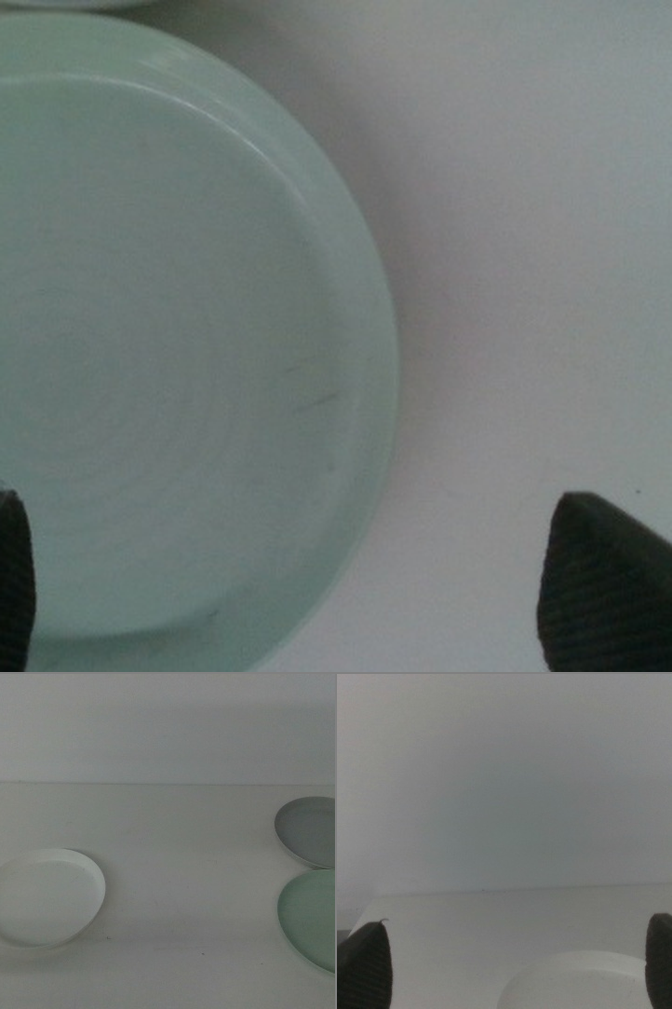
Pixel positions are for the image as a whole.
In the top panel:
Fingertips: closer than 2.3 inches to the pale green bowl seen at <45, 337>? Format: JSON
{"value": false}
